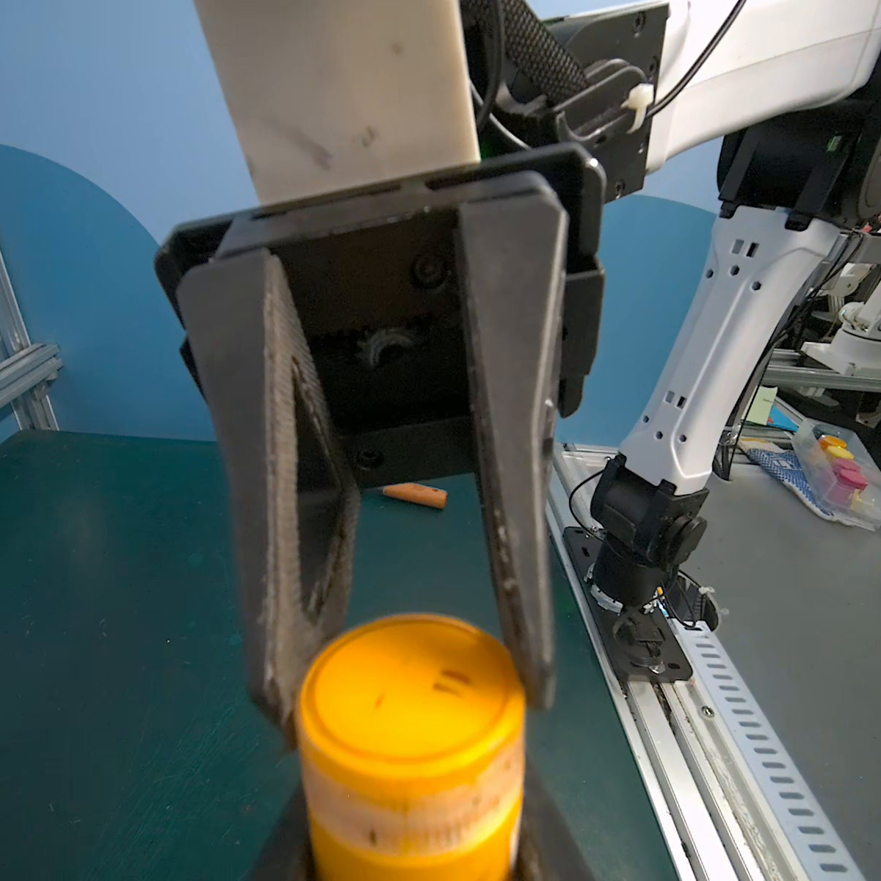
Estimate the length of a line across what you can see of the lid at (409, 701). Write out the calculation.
Actual size ≈ 2.5 cm
Edges: (401, 616), (419, 792)
Size in pixels = √((419 - 401)² + (792 - 616)²) = 177 px
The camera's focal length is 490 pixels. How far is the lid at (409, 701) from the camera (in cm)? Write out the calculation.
Distance = focal length × actual size / size in pixels = 490 × 2.5 / 177 = 6.9 cm
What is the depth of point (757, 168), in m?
0.33
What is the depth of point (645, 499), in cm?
42.4
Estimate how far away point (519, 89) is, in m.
0.18
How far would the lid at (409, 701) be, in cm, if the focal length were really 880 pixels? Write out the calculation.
Distance = focal length × actual size / size in pixels = 880 × 2.5 / 177 = 12.4 cm
